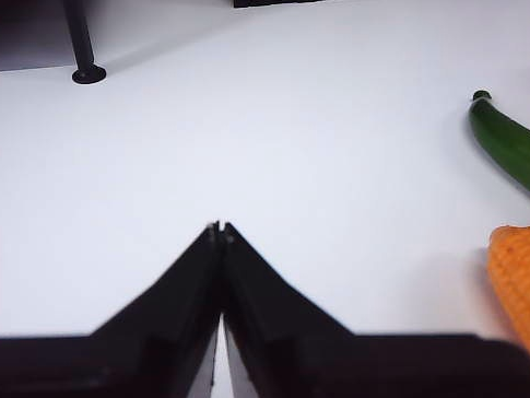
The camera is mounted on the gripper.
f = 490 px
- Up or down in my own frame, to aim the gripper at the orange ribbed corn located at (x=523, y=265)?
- down
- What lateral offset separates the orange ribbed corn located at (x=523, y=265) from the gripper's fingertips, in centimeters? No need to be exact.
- 12 cm to the right
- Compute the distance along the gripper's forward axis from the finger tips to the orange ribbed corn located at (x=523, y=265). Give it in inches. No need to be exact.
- approx. 2 in
